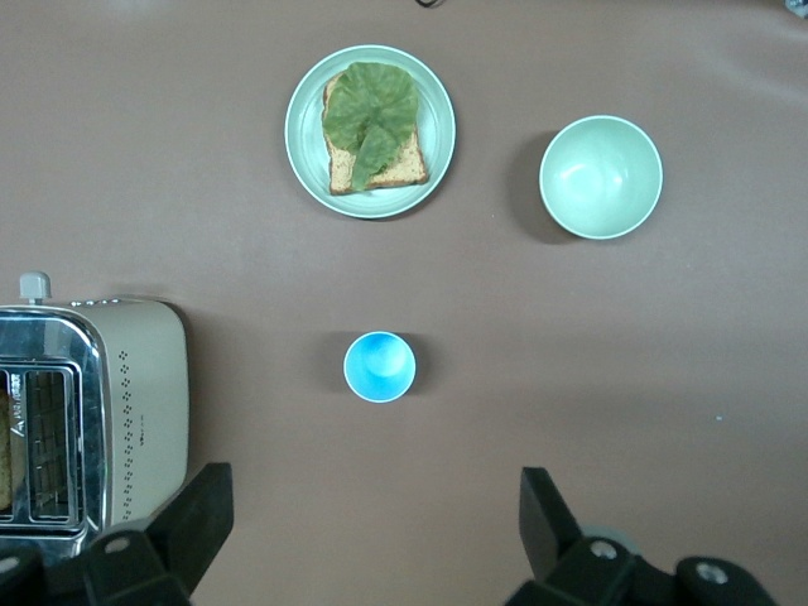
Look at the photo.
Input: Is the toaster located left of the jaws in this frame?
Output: yes
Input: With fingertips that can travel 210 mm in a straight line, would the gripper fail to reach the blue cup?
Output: yes
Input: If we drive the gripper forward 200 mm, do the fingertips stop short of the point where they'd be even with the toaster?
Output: yes
